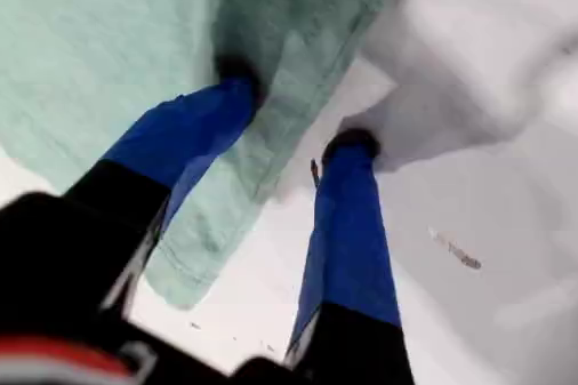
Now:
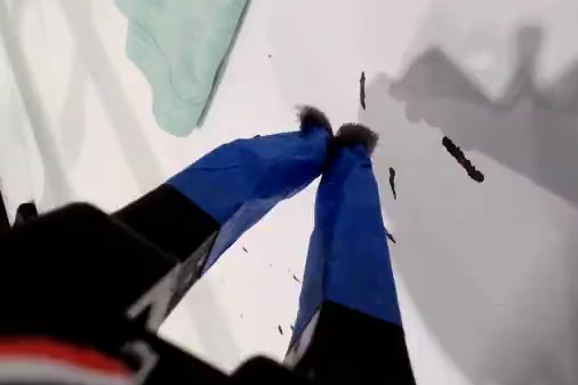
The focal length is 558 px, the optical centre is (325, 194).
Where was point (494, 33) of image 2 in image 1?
[517, 176]
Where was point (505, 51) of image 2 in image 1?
[531, 190]
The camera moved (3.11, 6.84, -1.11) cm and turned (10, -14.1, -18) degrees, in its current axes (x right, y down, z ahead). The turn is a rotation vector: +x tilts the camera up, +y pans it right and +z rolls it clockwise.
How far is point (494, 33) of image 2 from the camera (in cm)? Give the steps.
Match in image 1: (517, 176)
Lens distortion: small
Corrected for the turn = (517, 176) rotated by (-10, 14.1, 18) degrees = (671, 370)
Parallax in y = 370 - 33 = 337 px
Pixels from centre = 370 - 194 = 176 px
Depth = (focal length × move down - pixels from centre × move ahead) / parallax = (558 × 6.84 - 176 × (-1.11)) / 337 = (3816.72 - (-195.36)) / 337 = 4012.08 / 337 = 11.9 cm
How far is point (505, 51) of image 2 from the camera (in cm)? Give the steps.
Match in image 1: (531, 190)
Lens distortion: small
Corrected for the turn = (531, 190) rotated by (-10, 14.1, 18) degrees = (685, 392)
Parallax in y = 392 - 51 = 341 px
Pixels from centre = 392 - 194 = 198 px
Depth = (focal length × move down - pixels from centre × move ahead) / parallax = (558 × 6.84 - 198 × (-1.11)) / 341 = (3816.72 - (-219.78)) / 341 = 4036.5 / 341 = 11.8 cm
